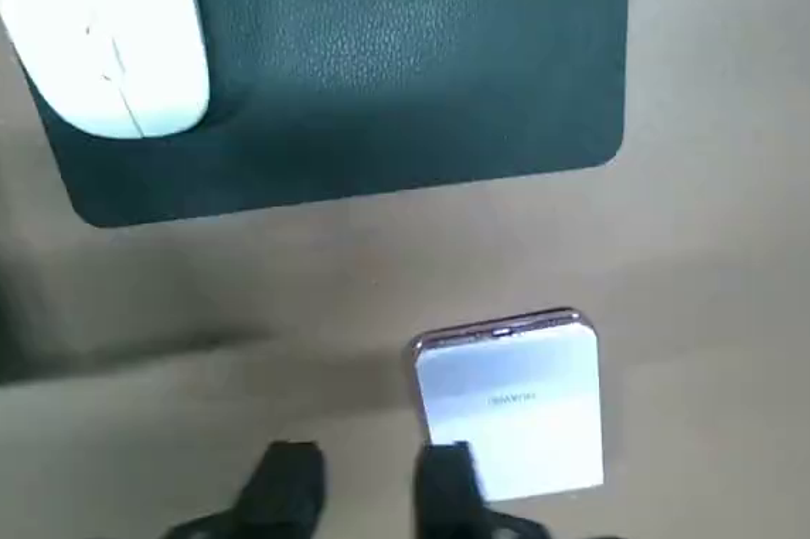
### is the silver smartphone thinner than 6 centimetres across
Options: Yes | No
No

